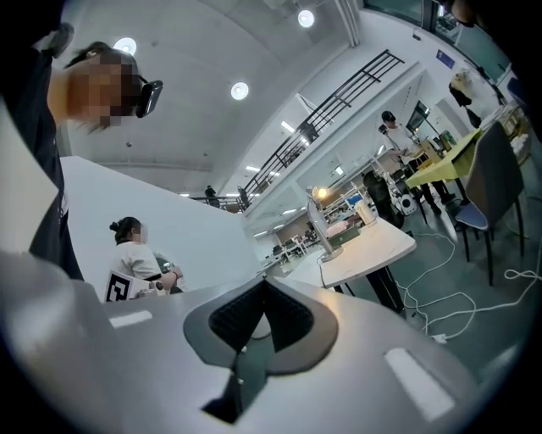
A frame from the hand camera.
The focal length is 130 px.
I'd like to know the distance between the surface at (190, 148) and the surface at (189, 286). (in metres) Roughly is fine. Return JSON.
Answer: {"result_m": 5.1}
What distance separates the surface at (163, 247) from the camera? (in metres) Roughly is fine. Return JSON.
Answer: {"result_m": 1.5}
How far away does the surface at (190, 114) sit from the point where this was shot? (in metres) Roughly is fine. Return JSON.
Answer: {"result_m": 3.3}
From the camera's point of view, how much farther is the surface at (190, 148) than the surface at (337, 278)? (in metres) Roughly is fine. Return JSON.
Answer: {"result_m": 4.0}
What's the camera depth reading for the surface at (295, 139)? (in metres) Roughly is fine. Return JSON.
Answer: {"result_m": 3.7}
